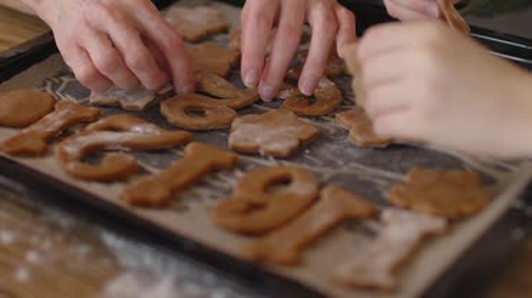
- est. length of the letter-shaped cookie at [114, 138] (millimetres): 100
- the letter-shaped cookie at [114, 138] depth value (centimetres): 97.1
